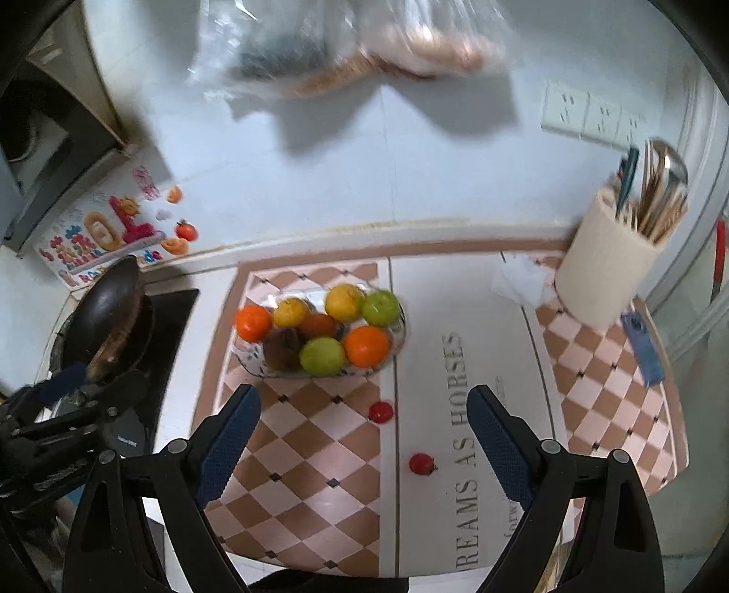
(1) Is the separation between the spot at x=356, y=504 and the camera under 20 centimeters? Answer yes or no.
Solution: no
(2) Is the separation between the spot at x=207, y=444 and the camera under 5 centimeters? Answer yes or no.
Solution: no
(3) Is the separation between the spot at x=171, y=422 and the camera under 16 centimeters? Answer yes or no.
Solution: no
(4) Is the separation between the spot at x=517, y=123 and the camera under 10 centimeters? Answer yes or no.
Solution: no
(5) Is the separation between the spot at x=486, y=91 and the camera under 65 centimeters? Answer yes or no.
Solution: yes
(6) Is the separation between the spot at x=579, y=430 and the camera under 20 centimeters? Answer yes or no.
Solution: no
